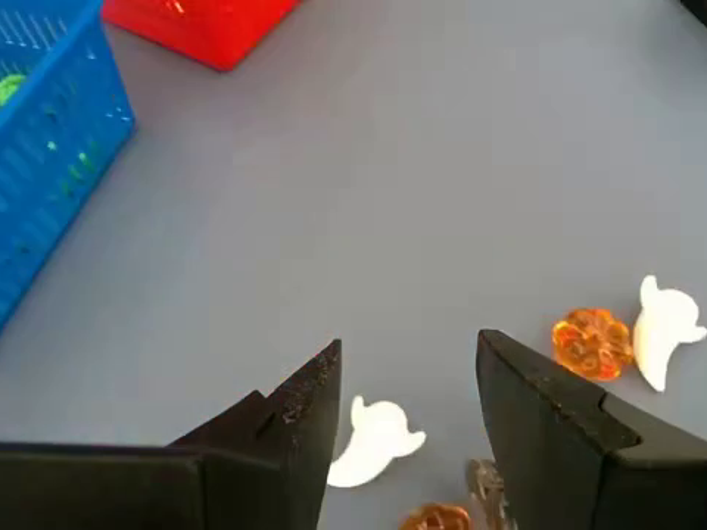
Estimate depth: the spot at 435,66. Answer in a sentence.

The camera sees the spot at 435,66 at a depth of 22.3 cm.

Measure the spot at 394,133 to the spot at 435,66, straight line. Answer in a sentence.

The direct distance between the spot at 394,133 and the spot at 435,66 works out to 4.4 cm.

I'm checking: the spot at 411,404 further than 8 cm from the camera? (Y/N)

Y

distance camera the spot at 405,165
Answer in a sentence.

Measured from the camera, the spot at 405,165 is 19.9 cm away.

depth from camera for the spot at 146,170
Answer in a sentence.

Along the camera's viewing axis, the spot at 146,170 is 20.8 cm out.

